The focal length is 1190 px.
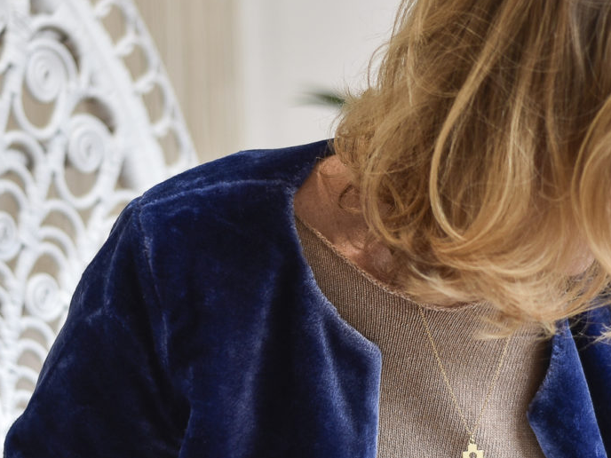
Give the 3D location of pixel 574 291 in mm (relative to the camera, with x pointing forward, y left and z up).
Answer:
(984, -224, -52)

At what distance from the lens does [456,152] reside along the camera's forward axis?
912 mm

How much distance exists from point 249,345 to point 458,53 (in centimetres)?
30

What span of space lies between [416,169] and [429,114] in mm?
46

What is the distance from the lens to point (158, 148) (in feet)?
5.69

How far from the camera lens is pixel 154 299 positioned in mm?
1008

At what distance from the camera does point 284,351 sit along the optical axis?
1.02 metres

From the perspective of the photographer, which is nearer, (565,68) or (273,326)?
(565,68)

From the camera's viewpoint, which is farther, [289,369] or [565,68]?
[289,369]

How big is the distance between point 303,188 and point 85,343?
9.5 inches

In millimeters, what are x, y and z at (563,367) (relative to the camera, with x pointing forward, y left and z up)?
(1044, -229, -123)

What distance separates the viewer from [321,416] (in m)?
0.98

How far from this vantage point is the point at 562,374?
104cm

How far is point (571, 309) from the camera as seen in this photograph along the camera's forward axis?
3.23ft

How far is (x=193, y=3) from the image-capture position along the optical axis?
243cm

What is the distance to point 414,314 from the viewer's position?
1038mm

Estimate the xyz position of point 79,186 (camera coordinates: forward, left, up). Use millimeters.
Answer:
(2235, 419, 77)

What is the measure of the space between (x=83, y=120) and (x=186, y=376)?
28.8 inches

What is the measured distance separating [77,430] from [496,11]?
1.59 ft

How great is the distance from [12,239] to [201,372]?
24.1 inches
